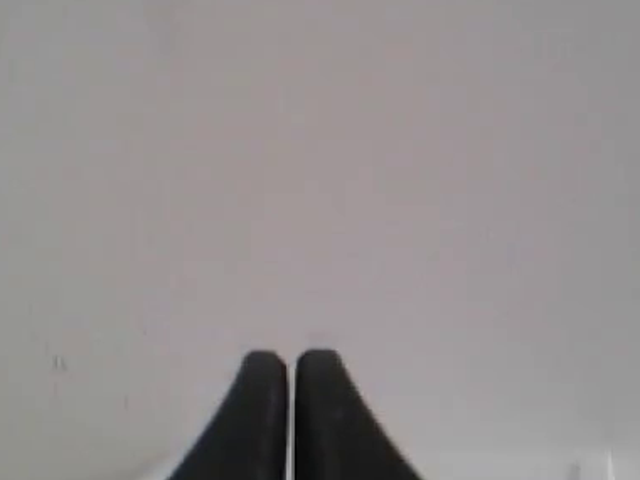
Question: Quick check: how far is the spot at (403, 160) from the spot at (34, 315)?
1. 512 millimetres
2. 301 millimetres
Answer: 2. 301 millimetres

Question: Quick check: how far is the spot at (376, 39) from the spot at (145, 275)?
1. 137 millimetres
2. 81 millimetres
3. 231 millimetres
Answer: 3. 231 millimetres

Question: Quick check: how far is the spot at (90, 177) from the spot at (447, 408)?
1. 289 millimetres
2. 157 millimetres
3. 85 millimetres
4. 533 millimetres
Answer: 1. 289 millimetres

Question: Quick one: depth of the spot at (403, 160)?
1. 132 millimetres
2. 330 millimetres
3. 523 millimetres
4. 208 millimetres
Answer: 3. 523 millimetres

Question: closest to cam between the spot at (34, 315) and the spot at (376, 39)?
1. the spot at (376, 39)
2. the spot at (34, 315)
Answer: 1. the spot at (376, 39)

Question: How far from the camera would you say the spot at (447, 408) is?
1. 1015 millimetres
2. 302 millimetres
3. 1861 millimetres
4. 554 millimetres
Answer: 4. 554 millimetres

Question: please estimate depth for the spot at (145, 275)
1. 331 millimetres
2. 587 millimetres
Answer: 2. 587 millimetres

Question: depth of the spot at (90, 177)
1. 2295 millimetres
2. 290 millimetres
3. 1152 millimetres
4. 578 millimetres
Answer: 4. 578 millimetres

